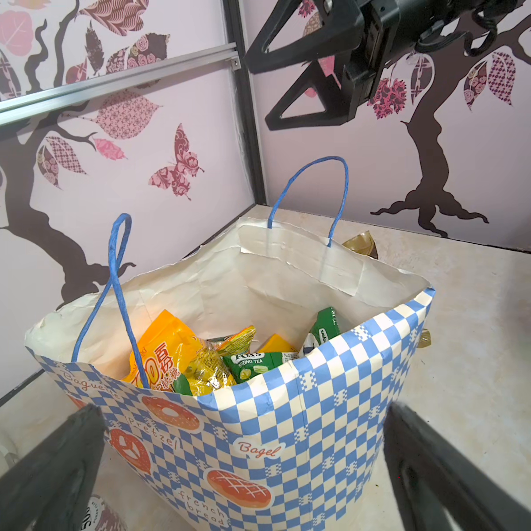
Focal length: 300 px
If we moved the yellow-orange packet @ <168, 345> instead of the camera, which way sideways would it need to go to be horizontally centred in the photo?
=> right
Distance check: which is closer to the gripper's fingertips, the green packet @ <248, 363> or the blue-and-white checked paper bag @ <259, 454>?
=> the blue-and-white checked paper bag
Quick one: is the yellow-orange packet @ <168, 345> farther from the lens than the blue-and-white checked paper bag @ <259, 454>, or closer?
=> farther
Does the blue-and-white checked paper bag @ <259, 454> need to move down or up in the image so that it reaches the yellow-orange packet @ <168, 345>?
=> up
